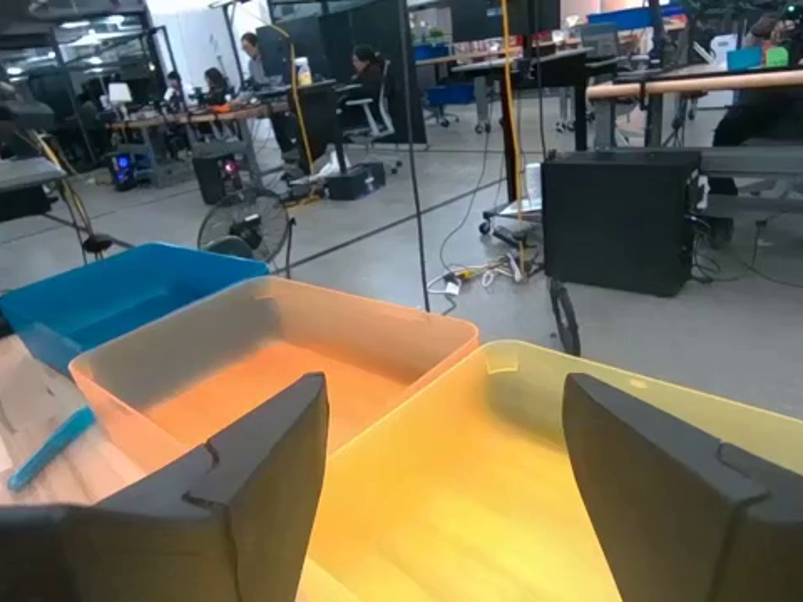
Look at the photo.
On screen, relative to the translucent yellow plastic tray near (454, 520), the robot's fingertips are higher.
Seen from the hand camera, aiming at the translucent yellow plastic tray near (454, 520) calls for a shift down.
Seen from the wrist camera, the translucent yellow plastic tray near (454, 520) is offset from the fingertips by 0.8 inches to the right.
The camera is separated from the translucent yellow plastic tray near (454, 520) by 11.7 inches.
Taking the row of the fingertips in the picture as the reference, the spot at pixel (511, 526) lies below it.
